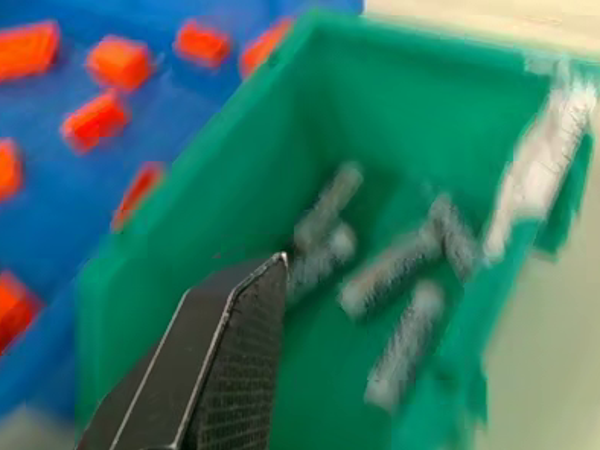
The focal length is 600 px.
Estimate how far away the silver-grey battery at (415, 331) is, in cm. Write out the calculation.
Physical span ≈ 4.9 cm
Opposite edges: (377, 405), (438, 288)
Span in the image = sqrt((438 - 377)^2 + (405 - 288)^2) = 132 px
Distance = focal length * physical span / span in the image = 600 * 4.9 / 132 = 22.3 cm
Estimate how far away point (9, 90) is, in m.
0.360
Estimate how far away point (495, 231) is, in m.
0.179
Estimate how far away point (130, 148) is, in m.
0.315
